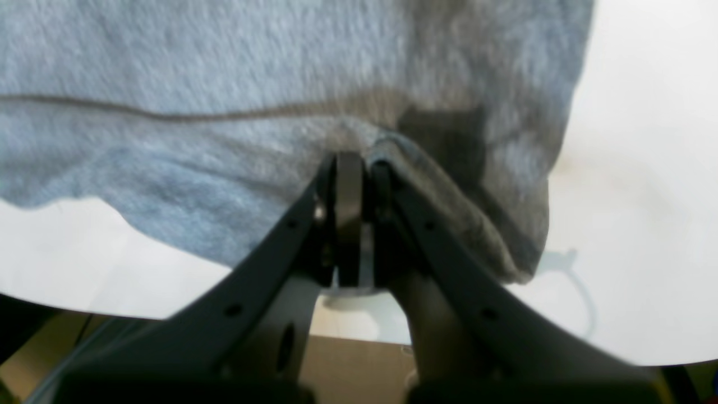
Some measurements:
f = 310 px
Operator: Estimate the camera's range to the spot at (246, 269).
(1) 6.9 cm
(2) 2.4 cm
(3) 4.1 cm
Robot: (1)
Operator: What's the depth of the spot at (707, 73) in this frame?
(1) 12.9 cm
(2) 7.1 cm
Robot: (1)
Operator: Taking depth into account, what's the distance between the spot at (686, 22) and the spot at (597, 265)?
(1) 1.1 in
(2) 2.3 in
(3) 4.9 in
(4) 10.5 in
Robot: (3)
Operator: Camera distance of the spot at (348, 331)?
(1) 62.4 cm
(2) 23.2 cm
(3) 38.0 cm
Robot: (2)
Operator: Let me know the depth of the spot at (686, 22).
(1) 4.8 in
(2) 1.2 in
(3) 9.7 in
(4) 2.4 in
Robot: (1)
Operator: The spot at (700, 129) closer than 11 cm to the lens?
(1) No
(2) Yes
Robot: (1)
